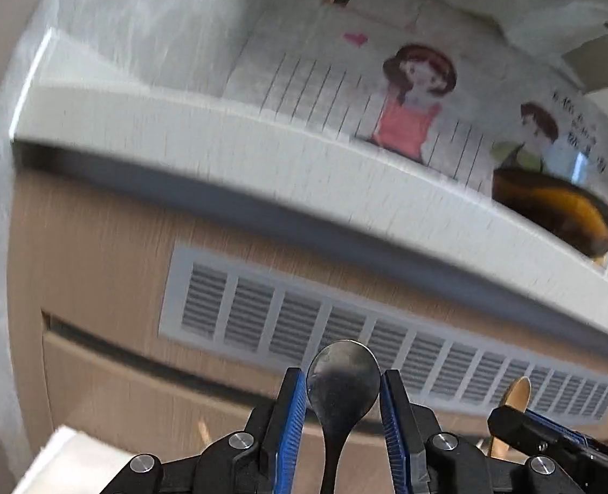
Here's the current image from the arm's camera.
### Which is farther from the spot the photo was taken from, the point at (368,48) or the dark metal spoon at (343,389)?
point at (368,48)

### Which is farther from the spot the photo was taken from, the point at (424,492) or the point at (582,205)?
point at (582,205)

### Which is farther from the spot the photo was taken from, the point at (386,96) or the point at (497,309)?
point at (386,96)

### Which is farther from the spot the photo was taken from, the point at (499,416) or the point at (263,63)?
point at (263,63)

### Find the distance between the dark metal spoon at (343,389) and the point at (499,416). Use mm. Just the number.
91

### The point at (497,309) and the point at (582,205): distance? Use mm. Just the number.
355

